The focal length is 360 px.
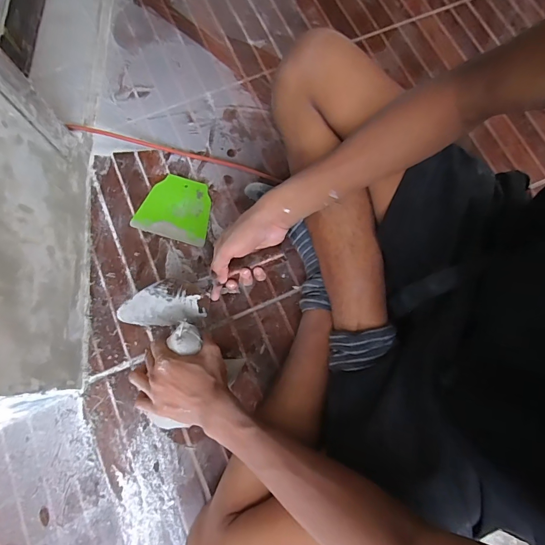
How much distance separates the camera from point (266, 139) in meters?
0.65

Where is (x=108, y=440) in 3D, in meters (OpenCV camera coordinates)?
(-0.239, 0.244, 0.522)

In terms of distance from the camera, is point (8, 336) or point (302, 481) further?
point (8, 336)

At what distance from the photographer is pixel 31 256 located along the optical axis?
44.9 cm

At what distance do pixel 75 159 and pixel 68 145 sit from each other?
0.092 ft

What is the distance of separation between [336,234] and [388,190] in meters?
0.09

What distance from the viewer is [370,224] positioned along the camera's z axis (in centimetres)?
47.2

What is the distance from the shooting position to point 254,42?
70.1 cm

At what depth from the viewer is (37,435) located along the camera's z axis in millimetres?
526

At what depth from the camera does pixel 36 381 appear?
1.418 feet

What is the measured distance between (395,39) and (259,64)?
0.28 m

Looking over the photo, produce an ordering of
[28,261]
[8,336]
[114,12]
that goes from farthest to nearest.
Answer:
[114,12], [28,261], [8,336]

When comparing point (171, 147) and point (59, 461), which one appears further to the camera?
point (171, 147)

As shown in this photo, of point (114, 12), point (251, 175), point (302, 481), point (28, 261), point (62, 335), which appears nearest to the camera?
point (302, 481)

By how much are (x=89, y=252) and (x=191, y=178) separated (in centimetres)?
20.8

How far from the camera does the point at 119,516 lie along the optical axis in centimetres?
50.0

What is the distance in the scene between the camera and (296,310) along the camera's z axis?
56.7 centimetres

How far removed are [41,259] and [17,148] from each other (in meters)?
0.14

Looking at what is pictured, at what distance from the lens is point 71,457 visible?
1.694 ft

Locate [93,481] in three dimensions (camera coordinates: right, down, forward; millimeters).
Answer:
(-254, 296, 510)

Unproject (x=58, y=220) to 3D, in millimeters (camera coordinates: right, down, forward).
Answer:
(-309, -75, 518)

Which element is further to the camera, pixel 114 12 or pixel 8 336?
pixel 114 12

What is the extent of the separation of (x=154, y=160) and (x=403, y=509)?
1.985ft
